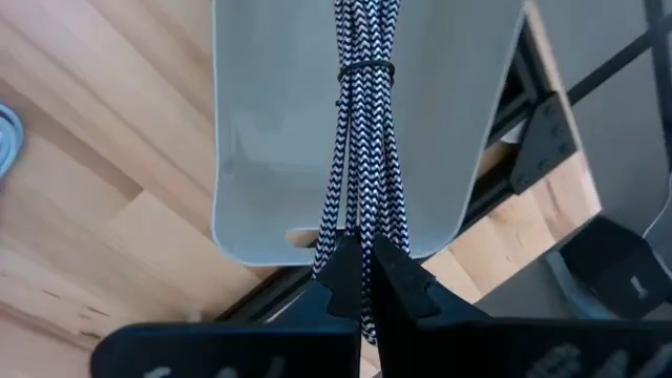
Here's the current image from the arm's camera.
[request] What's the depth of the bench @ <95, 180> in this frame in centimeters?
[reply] 21.8
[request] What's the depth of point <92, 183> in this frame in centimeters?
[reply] 21.9
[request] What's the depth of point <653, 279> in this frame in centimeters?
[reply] 162.7
